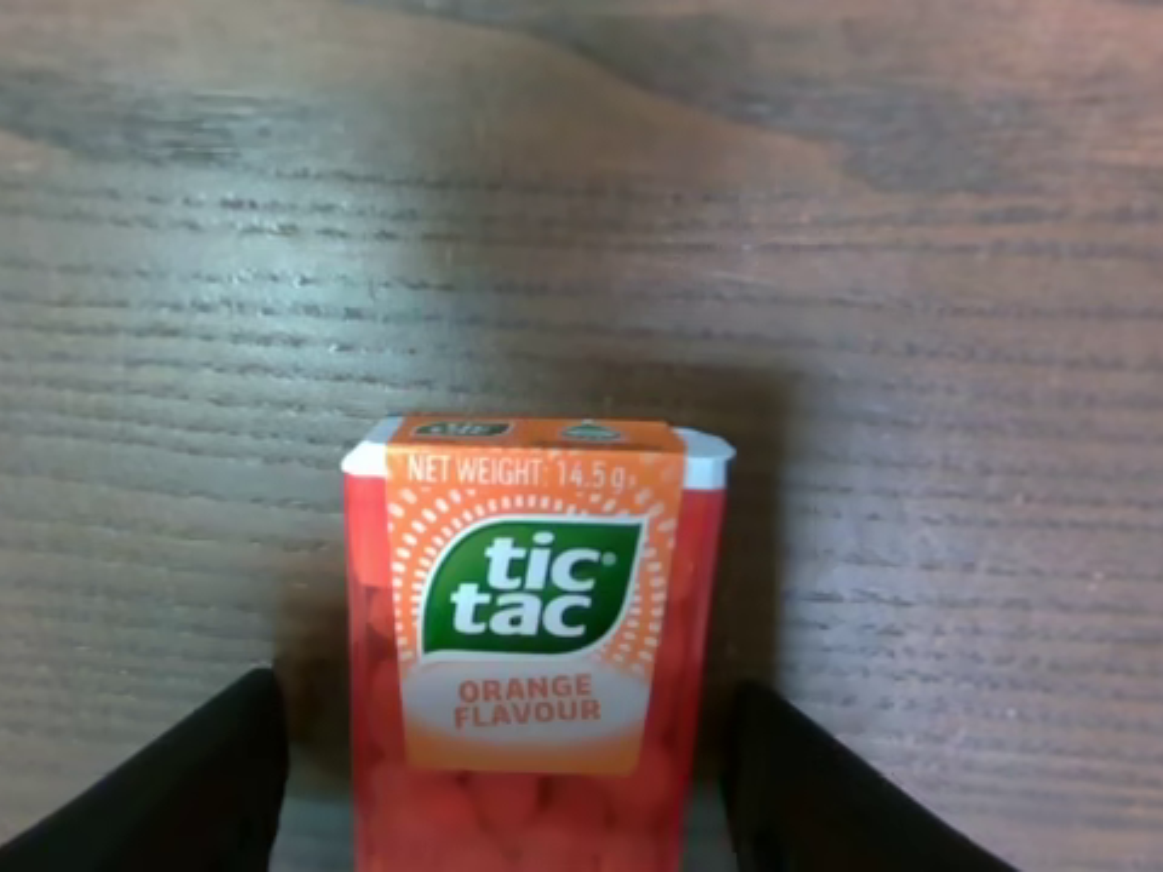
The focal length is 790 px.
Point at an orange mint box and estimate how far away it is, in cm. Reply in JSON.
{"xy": [534, 521], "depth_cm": 7.5}
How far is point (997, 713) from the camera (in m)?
0.095
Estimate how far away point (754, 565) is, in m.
0.093
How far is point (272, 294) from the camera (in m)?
0.089
